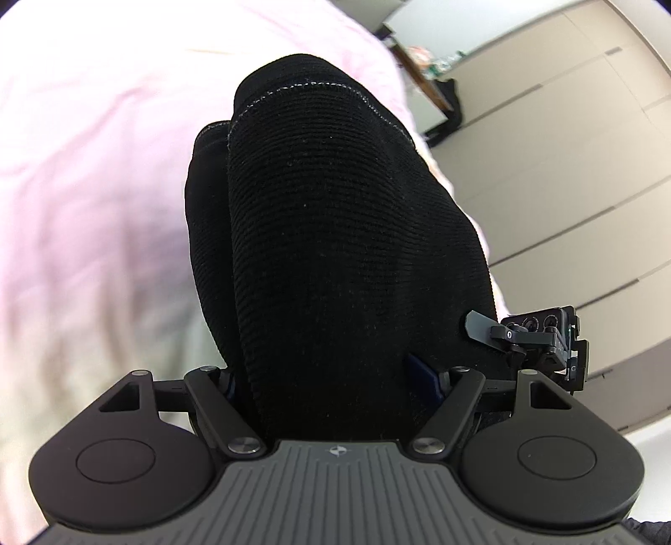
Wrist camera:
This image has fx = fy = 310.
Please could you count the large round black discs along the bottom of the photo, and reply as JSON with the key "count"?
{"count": 2}
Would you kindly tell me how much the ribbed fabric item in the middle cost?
I can't tell what it cost from a photo.
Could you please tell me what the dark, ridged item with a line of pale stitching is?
A folded black ribbed garment or cloth
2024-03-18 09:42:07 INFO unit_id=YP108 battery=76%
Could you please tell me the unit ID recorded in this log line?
The unit ID recorded is YP108.
Depth estimate for the black ribbed pants at (x=335, y=209), please. Round it.
~10 cm.
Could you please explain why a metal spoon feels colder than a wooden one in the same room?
Metal conducts heat away from your hand faster than wood does, so it feels colder.
Let me know the depth of the pink bedsheet at (x=84, y=167). Round it.
~21 cm.
